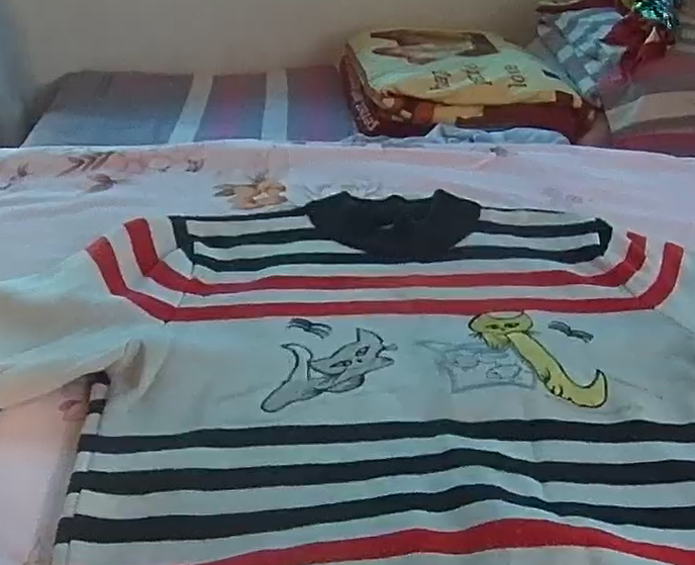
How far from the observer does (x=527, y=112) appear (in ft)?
5.30

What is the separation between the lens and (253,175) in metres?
0.76

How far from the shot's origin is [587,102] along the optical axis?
64.85 inches

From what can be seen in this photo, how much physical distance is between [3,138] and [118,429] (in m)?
1.90

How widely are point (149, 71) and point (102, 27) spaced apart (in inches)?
7.70

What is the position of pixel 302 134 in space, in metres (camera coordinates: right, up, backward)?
(-0.096, 0.330, -1.664)

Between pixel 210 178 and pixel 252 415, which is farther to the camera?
pixel 210 178

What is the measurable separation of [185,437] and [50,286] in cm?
20.9

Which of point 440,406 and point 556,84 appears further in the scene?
point 556,84

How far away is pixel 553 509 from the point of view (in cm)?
38.4

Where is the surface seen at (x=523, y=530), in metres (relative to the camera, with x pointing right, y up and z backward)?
(0.089, -0.120, -0.355)

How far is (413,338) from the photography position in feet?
1.74

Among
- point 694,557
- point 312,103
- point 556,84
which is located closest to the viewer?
point 694,557

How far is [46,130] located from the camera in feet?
5.71

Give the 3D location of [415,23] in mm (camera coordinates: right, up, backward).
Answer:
(207, 770, -2145)

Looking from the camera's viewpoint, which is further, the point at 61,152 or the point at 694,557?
the point at 61,152

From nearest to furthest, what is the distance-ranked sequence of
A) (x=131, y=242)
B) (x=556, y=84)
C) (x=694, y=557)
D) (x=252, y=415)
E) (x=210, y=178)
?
1. (x=694, y=557)
2. (x=252, y=415)
3. (x=131, y=242)
4. (x=210, y=178)
5. (x=556, y=84)

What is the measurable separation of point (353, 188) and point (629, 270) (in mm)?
278

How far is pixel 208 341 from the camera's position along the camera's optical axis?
51.1 cm

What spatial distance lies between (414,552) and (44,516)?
20.6cm

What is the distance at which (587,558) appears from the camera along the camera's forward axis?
34.4cm

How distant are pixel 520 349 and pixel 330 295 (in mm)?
147

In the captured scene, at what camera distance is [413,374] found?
1.613 ft
